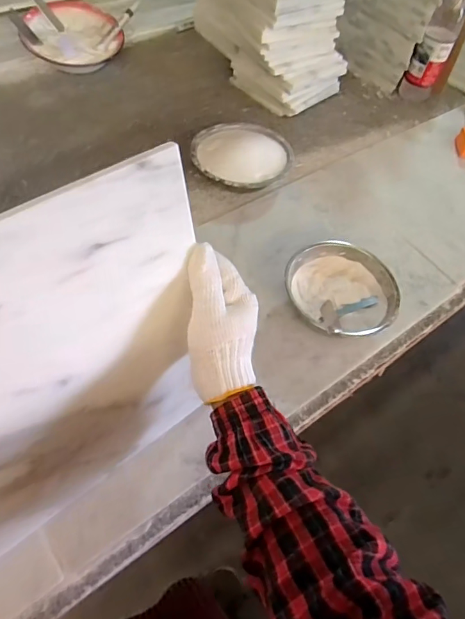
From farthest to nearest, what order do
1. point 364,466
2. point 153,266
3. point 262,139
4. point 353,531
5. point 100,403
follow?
point 364,466, point 262,139, point 100,403, point 153,266, point 353,531

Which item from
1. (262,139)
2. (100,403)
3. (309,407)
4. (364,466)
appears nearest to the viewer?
(100,403)

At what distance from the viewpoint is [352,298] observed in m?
0.596

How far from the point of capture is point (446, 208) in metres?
0.747

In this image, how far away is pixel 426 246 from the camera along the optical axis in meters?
0.690

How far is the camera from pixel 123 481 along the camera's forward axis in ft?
1.523

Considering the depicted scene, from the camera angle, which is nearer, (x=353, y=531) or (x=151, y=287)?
(x=353, y=531)

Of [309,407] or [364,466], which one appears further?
[364,466]

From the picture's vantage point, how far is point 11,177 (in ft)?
2.309

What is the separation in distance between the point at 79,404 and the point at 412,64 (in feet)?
2.978

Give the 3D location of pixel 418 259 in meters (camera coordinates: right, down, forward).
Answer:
(0.281, -0.075, 0.674)

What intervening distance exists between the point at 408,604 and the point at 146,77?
91.1cm

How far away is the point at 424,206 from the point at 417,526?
3.313ft

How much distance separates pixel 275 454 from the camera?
1.114ft

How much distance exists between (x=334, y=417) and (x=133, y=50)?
3.865 ft

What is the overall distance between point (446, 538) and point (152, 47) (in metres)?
1.471

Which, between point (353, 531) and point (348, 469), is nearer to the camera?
point (353, 531)

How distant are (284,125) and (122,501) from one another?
70.8 cm

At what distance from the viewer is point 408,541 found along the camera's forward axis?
1.322 m

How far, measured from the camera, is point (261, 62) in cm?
80.1

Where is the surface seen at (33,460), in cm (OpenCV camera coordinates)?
(-17.3, 13.2, 38.7)

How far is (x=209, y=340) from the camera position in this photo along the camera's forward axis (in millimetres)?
375

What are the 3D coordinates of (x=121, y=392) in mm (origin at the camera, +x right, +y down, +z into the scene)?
(-105, 78, 417)
